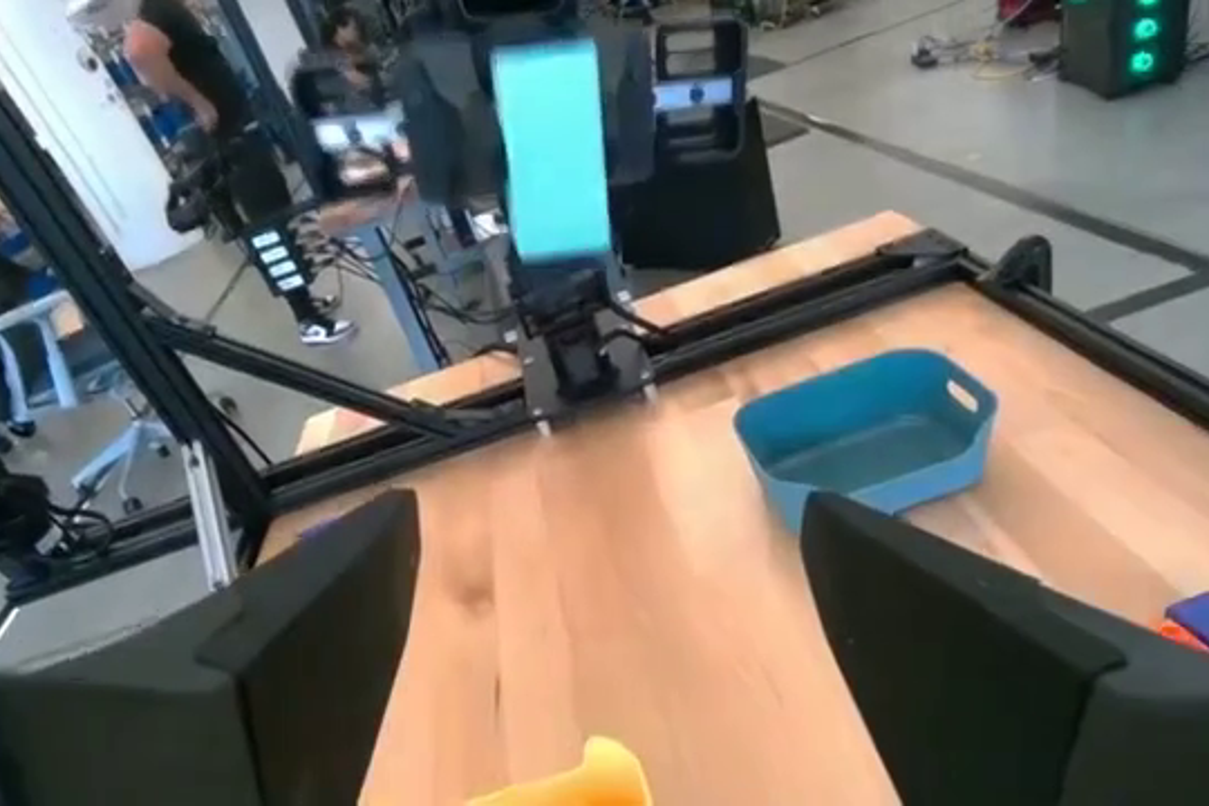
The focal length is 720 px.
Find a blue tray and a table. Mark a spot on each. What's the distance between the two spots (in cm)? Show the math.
Blue tray: pixel (867, 426), depth: about 54.3 cm
Table: pixel (598, 560), depth: about 52.9 cm
Difference in the image plane: about 22.7 cm
Depth difference = 54.3 - 52.9 = 1.4 cm
Total distance = sqrt(difference in the image plane^2 + depth difference^2) = sqrt(22.7^2 + 1.4^2) = 22.7 cm
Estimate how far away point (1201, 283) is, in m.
1.78
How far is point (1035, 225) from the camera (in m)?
2.25
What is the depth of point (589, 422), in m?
0.68
